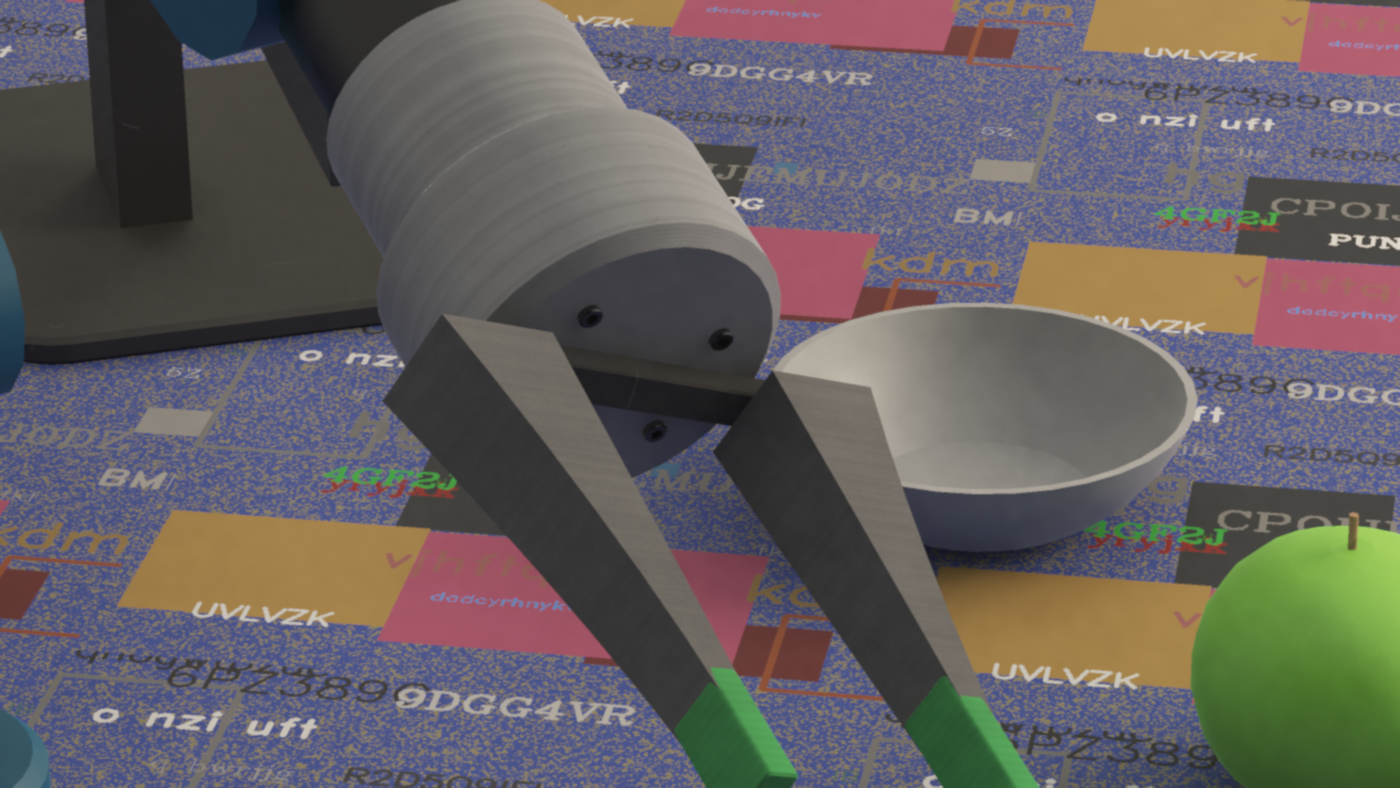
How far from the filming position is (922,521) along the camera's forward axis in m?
1.417

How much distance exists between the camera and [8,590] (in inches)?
56.47

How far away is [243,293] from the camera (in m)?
1.597

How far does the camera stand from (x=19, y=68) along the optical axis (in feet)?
5.911

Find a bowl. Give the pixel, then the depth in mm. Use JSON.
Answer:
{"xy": [1009, 415], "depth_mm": 1509}

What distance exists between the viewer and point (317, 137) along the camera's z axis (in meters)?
1.382

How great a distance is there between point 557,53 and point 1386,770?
0.411 metres

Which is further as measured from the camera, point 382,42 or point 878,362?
point 878,362

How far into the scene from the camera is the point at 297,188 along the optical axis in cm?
167.4

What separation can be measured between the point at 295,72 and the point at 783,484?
49.9 cm

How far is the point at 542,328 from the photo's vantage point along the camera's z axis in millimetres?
914

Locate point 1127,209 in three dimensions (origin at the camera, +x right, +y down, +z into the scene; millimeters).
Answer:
(149, -64, 1675)

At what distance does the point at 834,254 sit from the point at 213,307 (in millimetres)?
215

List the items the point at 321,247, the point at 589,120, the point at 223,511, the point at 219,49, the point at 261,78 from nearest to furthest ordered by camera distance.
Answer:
the point at 589,120 → the point at 219,49 → the point at 223,511 → the point at 321,247 → the point at 261,78

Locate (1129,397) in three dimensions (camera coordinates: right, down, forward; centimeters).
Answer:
(13.3, 0.1, 149.0)

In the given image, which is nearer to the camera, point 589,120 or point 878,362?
point 589,120

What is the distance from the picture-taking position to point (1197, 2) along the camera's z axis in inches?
72.78

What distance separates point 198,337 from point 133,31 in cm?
11.3
